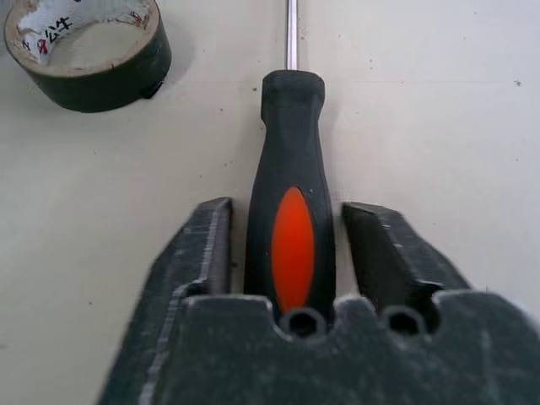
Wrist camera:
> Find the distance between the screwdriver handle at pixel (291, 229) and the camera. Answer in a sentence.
It's 3.6 inches away.
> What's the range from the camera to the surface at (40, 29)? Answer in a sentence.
That's 5.0 inches.
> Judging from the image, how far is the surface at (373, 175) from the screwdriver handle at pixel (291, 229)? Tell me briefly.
~1.7 inches
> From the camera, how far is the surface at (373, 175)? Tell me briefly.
4.6 inches, roughly.
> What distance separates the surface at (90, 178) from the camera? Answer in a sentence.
The depth is 4.5 inches.
